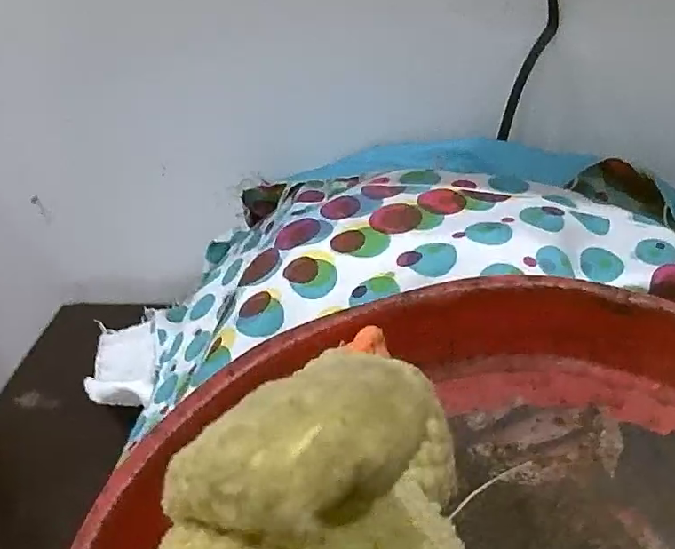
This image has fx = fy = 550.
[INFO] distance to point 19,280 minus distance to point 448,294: 38.7 cm
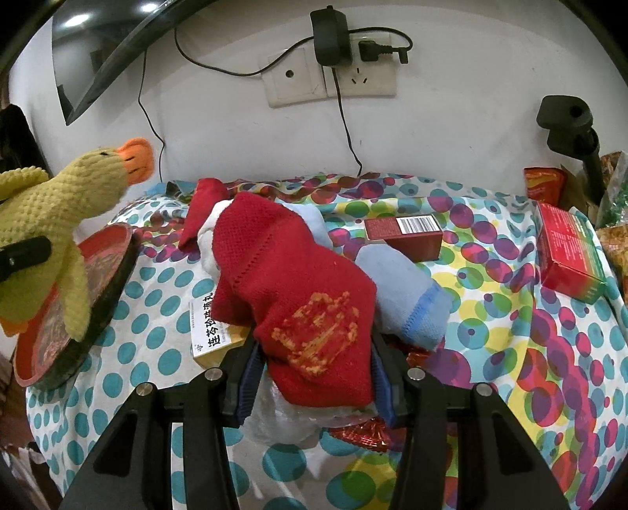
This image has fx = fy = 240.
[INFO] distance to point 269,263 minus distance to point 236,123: -21.5 cm
